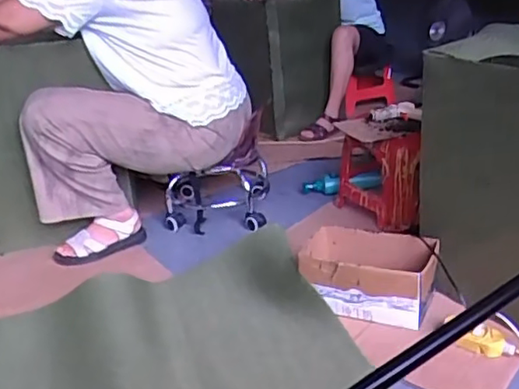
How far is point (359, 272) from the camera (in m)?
1.31
